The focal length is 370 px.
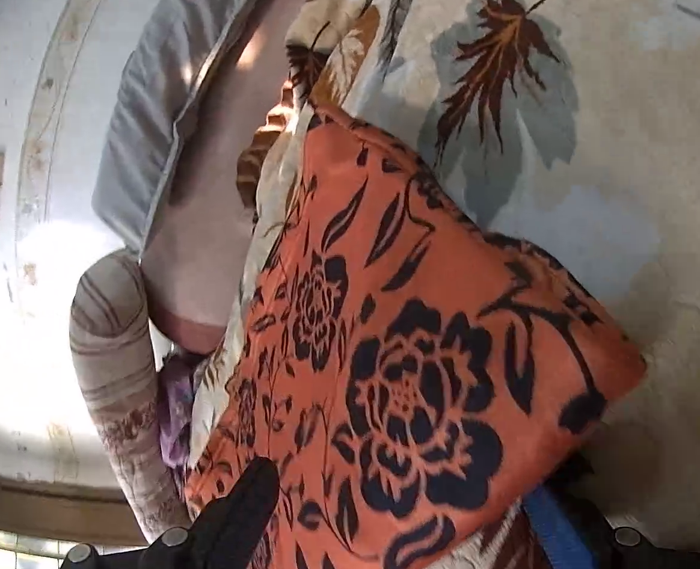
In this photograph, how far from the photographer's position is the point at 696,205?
0.066m

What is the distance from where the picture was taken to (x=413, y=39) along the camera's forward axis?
0.226 meters

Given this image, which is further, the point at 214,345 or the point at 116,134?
the point at 214,345

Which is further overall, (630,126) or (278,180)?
(278,180)

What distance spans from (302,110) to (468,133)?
0.298m

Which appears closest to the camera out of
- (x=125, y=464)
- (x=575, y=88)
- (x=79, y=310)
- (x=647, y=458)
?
(x=647, y=458)

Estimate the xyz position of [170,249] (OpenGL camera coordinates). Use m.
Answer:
(-0.287, 0.066, -0.544)

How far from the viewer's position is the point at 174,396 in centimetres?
62.0

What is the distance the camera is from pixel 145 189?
43.1 centimetres

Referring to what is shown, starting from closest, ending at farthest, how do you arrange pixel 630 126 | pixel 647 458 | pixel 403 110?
pixel 647 458
pixel 630 126
pixel 403 110

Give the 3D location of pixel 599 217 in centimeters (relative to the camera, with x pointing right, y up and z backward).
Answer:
(7.6, 2.5, -9.6)

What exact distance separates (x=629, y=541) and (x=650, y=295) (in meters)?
0.065

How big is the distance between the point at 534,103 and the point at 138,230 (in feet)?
1.598

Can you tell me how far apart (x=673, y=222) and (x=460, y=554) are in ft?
0.453

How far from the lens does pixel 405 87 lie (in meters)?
0.224

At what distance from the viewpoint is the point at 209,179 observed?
19.47 inches

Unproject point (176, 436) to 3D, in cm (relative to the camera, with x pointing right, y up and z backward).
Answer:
(-34.3, -27.1, -61.1)

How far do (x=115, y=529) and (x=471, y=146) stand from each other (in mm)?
1452

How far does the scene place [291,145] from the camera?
42.2 centimetres

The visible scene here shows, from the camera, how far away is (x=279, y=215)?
0.411 meters

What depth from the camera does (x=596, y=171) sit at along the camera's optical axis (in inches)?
3.91

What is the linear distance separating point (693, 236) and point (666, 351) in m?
0.033

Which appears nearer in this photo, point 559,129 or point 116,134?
point 559,129
